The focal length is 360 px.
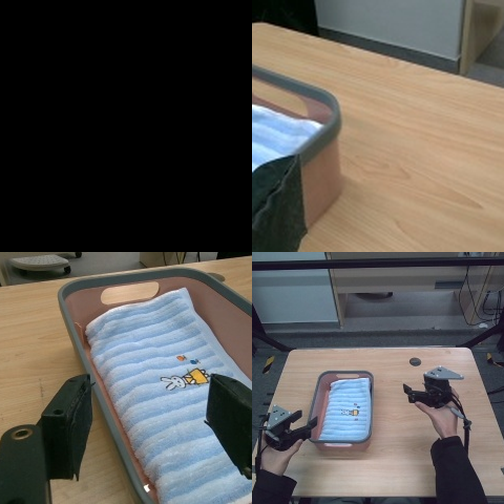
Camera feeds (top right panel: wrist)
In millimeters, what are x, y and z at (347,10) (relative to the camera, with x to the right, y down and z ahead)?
(-129, -500, 1600)

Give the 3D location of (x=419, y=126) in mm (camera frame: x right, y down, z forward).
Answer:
(46, 1, 390)

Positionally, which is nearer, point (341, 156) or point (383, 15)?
point (341, 156)

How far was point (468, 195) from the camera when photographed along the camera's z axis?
0.31 meters

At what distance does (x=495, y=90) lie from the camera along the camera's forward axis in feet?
1.43

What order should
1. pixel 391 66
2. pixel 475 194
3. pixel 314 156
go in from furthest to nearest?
pixel 391 66, pixel 475 194, pixel 314 156

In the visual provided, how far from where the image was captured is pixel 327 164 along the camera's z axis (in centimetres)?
27.9

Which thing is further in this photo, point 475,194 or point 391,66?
point 391,66

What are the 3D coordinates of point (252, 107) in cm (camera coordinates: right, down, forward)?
(-12.1, -1.8, 35.5)

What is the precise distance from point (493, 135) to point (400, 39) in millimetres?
1262

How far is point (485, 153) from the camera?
0.35 m

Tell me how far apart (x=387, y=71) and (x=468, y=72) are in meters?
1.16

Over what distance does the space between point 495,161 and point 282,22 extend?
4.526 feet

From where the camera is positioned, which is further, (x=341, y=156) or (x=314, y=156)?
(x=341, y=156)

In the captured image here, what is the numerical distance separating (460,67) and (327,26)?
641mm

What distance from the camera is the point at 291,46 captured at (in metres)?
0.56

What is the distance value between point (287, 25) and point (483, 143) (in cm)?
135.0

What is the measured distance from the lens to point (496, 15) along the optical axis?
5.566ft

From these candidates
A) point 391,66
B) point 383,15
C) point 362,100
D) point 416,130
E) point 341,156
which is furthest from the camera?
point 383,15

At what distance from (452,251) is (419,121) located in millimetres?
164

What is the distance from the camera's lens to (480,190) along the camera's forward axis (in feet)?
1.03

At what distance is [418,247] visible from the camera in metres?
0.27

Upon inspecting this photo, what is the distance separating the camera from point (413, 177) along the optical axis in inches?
13.06
